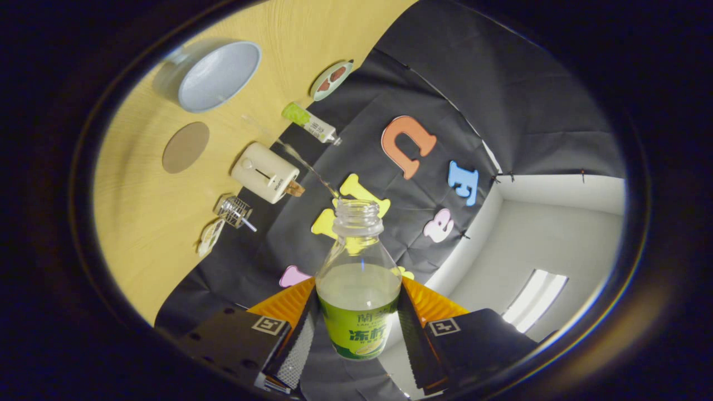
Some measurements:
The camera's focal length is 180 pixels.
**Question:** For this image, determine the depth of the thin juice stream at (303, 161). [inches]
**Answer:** Depth: 26.8 inches.

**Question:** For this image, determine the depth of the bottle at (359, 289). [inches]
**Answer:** Depth: 3.8 inches.

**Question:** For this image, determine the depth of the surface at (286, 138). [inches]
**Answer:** Depth: 24.7 inches.

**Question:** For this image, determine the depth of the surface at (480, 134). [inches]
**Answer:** Depth: 36.2 inches.

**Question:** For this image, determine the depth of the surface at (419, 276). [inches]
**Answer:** Depth: 45.4 inches.

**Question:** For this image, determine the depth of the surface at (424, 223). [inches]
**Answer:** Depth: 40.2 inches.

